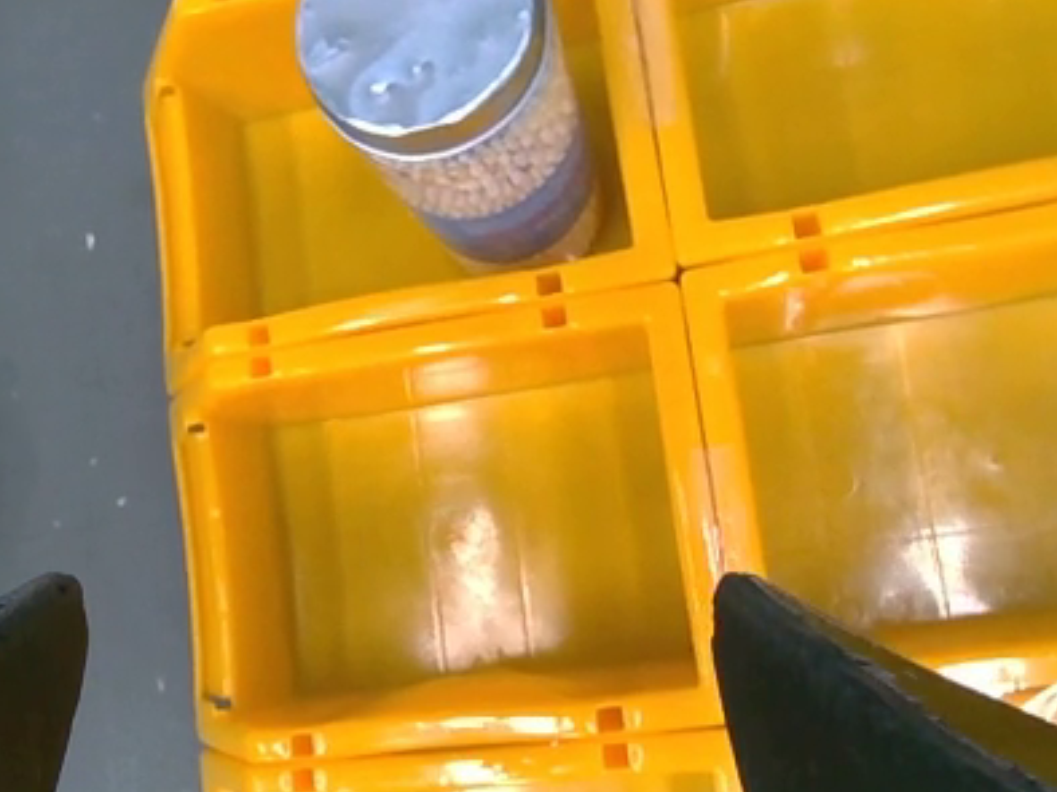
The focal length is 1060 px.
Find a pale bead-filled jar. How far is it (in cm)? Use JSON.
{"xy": [433, 60], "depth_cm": 23.0}
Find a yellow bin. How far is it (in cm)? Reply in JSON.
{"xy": [921, 6], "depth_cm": 34.8}
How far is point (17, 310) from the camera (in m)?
0.430
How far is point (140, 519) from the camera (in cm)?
40.7
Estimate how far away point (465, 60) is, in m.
0.228
